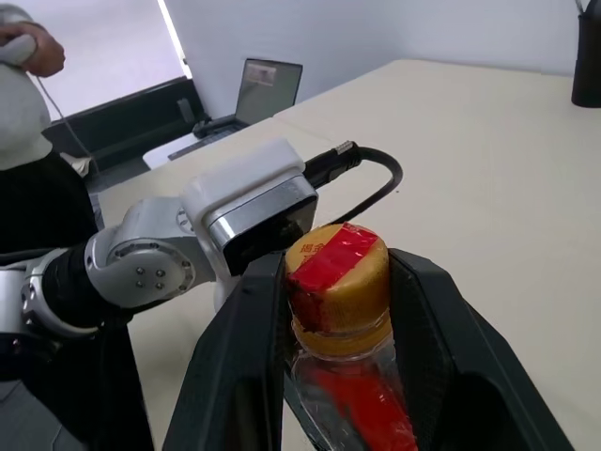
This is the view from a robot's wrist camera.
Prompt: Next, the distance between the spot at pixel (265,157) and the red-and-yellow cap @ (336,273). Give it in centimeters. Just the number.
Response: 6.3

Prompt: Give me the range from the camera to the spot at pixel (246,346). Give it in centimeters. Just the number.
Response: 6.3

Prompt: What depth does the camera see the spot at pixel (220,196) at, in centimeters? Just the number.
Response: 13.0

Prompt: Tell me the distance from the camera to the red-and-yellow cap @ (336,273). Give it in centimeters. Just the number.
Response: 8.7

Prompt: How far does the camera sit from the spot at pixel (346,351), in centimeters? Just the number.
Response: 10.2

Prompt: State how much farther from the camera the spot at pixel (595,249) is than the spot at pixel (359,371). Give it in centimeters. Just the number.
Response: 20.1

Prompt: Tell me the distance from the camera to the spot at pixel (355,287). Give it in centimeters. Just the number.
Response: 8.6

